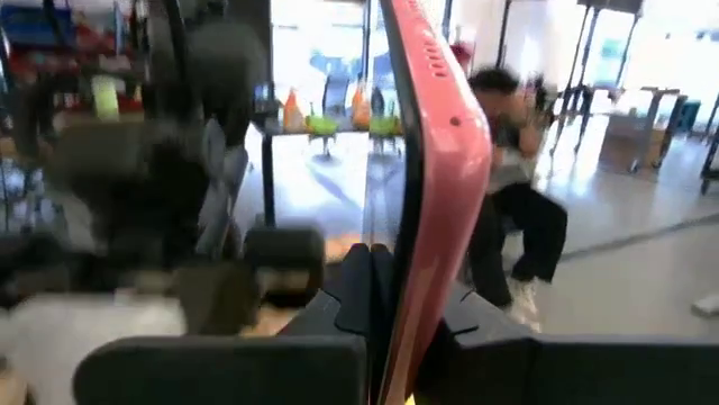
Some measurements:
Depth reading at point 402,45?
A. 0.07 m
B. 0.14 m
C. 0.04 m
D. 0.02 m
A
Guess how far the pink case at pixel 433,169 is from the lens.
A. 0.08 m
B. 0.05 m
C. 0.03 m
B
Is the camera closer to point 591,244 than to point 473,39?
A. Yes
B. No
A
Give me the direct distance from the pink case at pixel 433,169 to point 617,53.
A. 4.53 m
B. 7.57 m
A
Judging from the image, how far is point 402,45 from point 546,42?
A. 9.14 m
B. 0.89 m
C. 1.94 m
D. 4.21 m
D
I wonder if point 617,53 is further away from the camera than point 666,297.
A. No
B. Yes
B
What's the z-distance of point 546,42 from the camera?
A. 3.54 m
B. 0.74 m
C. 1.62 m
A
What's the range from the camera to point 600,170?
A. 2.76 m
B. 4.17 m
B
